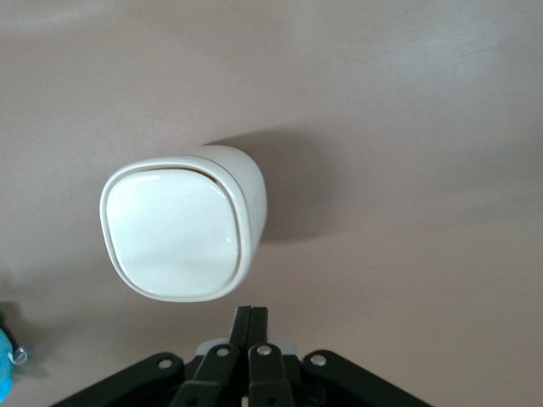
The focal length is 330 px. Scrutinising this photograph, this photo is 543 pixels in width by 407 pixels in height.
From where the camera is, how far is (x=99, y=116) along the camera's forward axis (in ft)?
1.308

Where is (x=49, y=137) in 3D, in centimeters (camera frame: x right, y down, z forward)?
(-29.1, -8.6, 41.7)

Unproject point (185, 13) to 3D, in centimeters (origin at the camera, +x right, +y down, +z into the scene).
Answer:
(-9.8, -20.7, 35.1)

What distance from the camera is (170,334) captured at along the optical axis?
0.483 metres

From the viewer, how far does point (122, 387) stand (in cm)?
9.0

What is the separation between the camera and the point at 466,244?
38.2 centimetres

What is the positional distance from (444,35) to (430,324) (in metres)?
0.339

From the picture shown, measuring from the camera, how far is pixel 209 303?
1.501 ft

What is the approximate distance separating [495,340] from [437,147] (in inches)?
10.36

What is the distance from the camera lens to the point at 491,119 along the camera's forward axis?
341 mm

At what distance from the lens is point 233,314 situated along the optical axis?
0.456 metres

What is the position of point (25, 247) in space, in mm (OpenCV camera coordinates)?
(-365, 63, 474)

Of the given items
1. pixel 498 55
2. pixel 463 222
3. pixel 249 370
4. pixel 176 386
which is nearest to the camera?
pixel 176 386

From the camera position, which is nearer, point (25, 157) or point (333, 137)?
point (333, 137)

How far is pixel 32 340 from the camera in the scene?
1.734 ft

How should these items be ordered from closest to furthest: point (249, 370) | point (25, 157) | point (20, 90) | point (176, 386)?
point (176, 386) < point (249, 370) < point (20, 90) < point (25, 157)

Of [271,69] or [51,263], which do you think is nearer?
[271,69]

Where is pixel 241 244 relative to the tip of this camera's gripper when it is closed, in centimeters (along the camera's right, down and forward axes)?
(-1.9, -1.9, 12.0)

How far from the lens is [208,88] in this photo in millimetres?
371

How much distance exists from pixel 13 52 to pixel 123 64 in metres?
0.141

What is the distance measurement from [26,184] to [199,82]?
0.939 feet

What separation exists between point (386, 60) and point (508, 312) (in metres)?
0.337

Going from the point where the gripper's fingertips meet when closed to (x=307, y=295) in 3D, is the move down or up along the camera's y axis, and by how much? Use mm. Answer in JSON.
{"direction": "down", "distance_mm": 67}

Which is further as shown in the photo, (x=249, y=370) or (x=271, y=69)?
(x=271, y=69)

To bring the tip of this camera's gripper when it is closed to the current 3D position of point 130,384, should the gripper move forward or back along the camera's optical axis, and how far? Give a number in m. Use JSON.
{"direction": "back", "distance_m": 0.064}

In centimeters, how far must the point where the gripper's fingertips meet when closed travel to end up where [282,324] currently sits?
31.6

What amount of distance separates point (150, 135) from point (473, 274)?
42.7 cm
